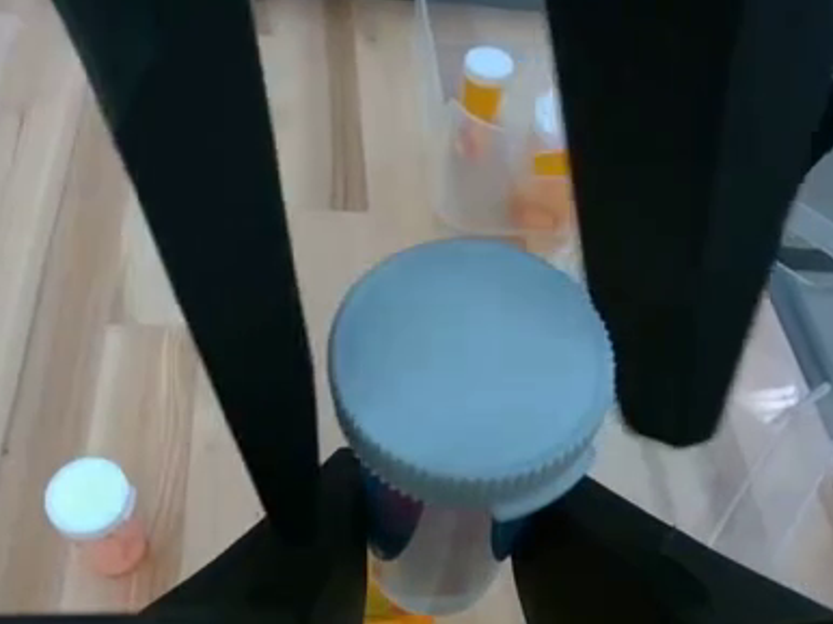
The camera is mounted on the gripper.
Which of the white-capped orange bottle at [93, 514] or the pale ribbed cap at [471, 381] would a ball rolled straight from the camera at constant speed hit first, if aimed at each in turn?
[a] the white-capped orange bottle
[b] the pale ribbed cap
[b]
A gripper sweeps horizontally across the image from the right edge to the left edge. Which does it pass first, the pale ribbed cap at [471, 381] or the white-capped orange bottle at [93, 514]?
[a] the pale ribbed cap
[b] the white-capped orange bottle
[a]
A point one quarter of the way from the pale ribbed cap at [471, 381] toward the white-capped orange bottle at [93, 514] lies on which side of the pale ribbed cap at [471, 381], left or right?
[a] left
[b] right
[a]
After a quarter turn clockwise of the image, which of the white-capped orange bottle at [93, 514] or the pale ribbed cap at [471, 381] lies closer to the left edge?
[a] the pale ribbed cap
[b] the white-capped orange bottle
[b]
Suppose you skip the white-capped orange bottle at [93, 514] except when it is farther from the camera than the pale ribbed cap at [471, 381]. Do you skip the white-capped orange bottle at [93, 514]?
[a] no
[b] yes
[a]
